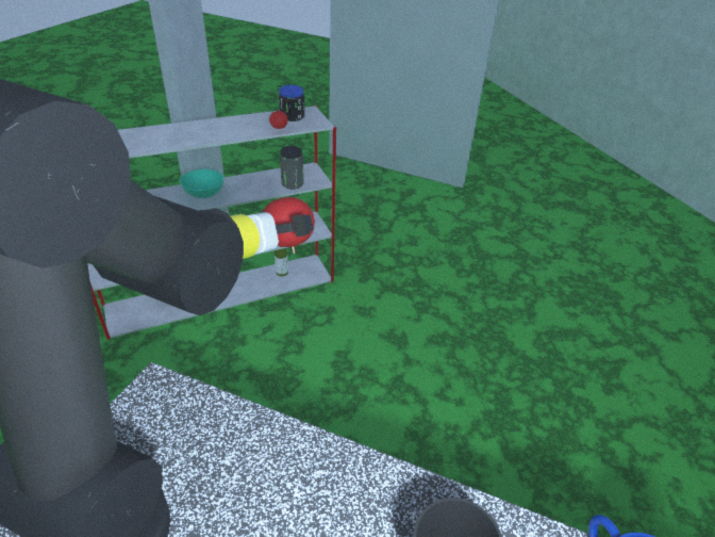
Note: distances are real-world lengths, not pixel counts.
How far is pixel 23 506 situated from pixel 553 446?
5.300 feet

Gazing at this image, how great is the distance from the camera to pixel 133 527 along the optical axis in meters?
0.557

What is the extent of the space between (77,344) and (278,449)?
34.5 cm

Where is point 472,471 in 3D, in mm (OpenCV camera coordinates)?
(365, 636, 1678)

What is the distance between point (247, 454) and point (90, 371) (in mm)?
297

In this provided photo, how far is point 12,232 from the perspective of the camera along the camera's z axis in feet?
1.099

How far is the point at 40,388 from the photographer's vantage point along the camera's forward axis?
0.430 metres

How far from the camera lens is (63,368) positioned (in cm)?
43.3

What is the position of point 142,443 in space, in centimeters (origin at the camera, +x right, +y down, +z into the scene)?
(-27.5, 22.5, 70.9)

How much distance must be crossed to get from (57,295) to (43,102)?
142 millimetres

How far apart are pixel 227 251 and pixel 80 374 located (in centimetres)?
21.0

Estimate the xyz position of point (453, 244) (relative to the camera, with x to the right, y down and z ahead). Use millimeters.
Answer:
(471, -116, 2596)

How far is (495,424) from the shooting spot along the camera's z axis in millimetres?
1813

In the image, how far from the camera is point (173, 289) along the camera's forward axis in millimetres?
562

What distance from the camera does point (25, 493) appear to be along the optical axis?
0.500 metres

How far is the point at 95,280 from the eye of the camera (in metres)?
1.934

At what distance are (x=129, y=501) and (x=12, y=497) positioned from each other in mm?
97

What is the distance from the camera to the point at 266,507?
0.648 m
